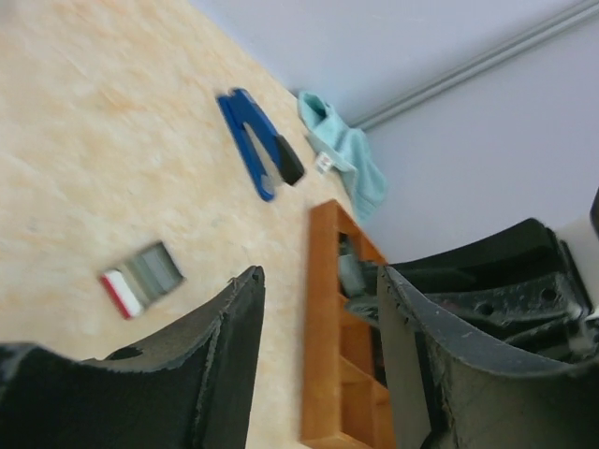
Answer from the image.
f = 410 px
camera-to-spot at pixel <212, 364> distance ... 3.0 inches
true distance the spot at pixel <368, 93> to the spot at pixel <328, 92> ... 3.7 inches
the spot at pixel <368, 93> observed depth ... 34.2 inches
the spot at pixel <237, 191> vs the spot at pixel <354, 249> farther ... The spot at pixel <354, 249>
estimated 3D distance, the spot at pixel <212, 364> to the spot at pixel <18, 230> ... 10.0 inches
the spot at pixel <595, 228> to the spot at pixel <354, 249> straight line ... 17.7 inches
